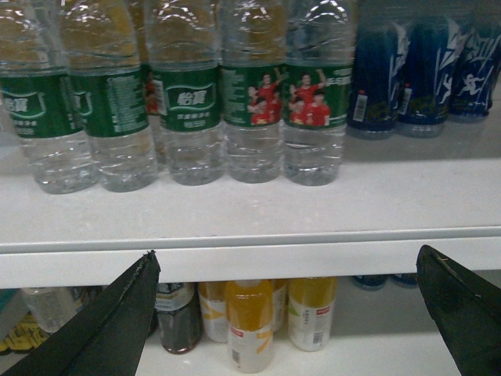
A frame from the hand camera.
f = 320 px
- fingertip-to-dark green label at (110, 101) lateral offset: Left by 5.3 inches.
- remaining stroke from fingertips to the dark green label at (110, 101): 7.9 inches.
